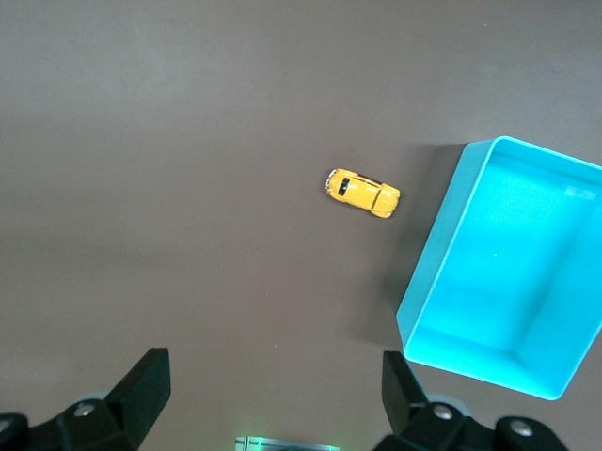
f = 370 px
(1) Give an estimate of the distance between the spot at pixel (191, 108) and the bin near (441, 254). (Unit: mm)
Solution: 396
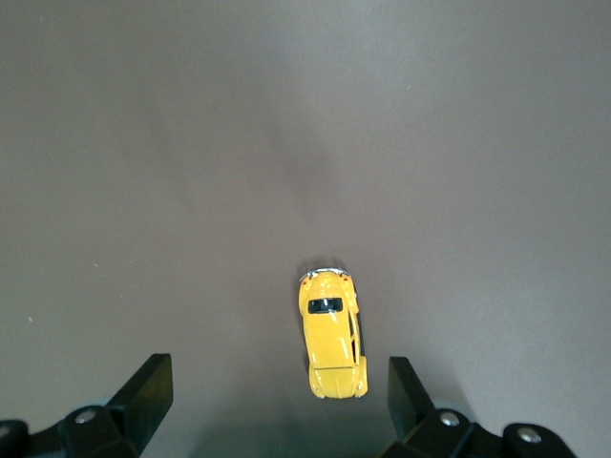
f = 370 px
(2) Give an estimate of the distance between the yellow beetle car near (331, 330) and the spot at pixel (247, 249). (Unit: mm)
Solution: 96
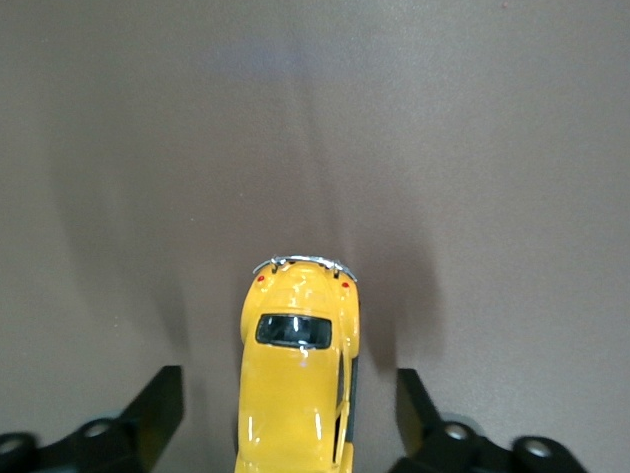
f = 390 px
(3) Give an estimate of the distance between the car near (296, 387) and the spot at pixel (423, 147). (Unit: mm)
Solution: 97
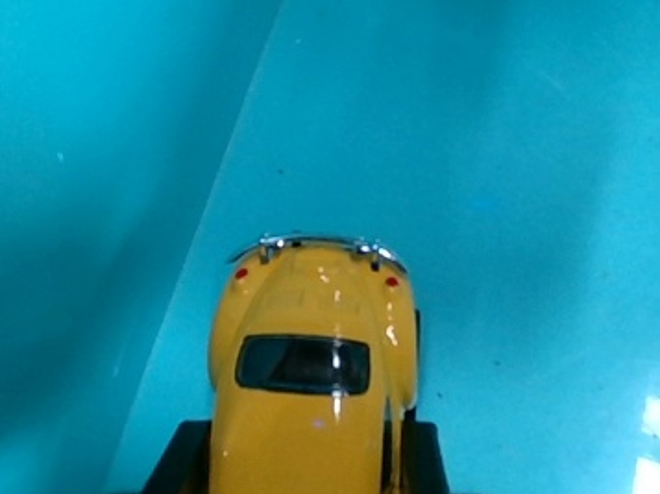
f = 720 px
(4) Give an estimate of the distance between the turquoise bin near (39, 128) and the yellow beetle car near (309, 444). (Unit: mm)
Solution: 76
